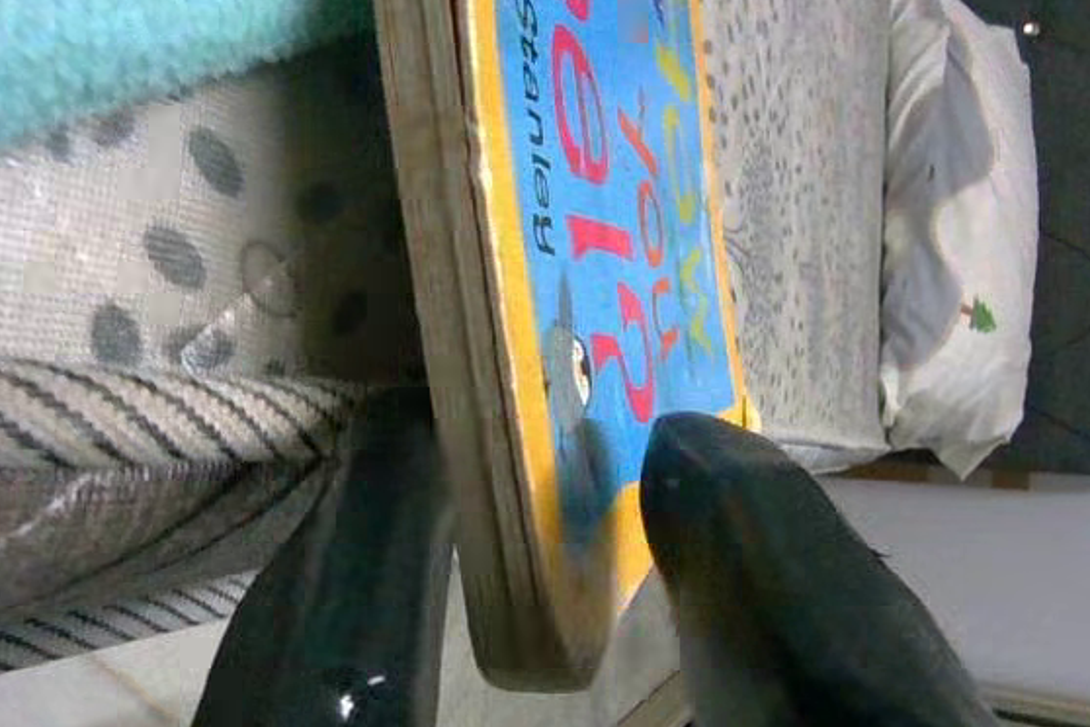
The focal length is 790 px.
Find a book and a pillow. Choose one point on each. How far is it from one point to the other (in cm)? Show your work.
Book: pixel (542, 40), depth ≈ 10.5 cm
Pillow: pixel (964, 200), depth ≈ 96.4 cm
Difference in the image plane ≈ 58.9 cm
Depth difference = 96.4 − 10.5 = 85.9 cm
Straight-line distance = √(difference in the image plane² + depth difference²) = √(58.9² + 85.9²) = 104.2 cm
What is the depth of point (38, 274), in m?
0.077
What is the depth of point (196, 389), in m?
0.080
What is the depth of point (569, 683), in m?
0.088
